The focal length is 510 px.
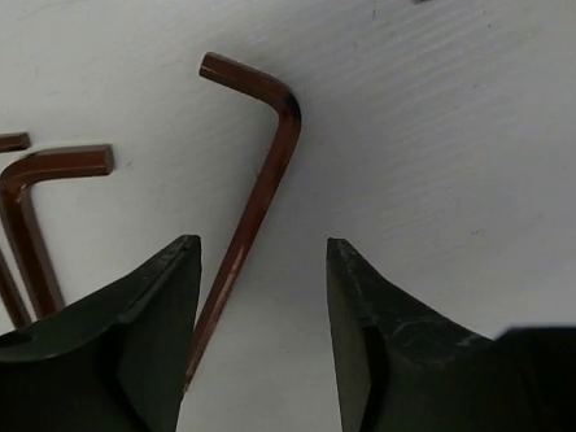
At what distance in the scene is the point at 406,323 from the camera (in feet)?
0.28

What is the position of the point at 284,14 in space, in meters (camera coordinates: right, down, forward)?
(-0.001, -0.066, 0.164)

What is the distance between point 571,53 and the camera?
0.17 meters

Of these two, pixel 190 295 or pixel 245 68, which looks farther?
pixel 245 68

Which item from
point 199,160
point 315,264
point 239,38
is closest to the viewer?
point 239,38

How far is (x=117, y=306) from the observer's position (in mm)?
92

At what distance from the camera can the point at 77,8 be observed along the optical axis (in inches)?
6.40

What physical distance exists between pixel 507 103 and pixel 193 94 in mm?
111

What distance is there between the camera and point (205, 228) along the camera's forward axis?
20.4cm

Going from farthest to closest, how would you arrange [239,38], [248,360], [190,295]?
[248,360] > [239,38] > [190,295]

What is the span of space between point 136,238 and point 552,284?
0.17 meters

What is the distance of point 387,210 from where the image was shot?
0.655 feet

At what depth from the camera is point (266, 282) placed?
0.709ft

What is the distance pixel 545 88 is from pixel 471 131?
0.093ft

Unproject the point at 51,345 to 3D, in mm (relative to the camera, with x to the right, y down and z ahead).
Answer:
(-33, 18, 71)

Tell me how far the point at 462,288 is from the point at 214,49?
5.52 inches

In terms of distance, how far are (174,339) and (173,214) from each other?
8.5cm

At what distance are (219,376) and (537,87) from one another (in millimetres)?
182

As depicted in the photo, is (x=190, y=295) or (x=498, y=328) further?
(x=498, y=328)

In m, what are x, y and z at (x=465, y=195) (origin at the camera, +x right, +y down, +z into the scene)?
(0.068, -0.008, 0.197)

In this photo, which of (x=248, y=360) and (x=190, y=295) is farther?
(x=248, y=360)

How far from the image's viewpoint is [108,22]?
0.17m

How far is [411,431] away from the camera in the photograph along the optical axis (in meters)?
0.06
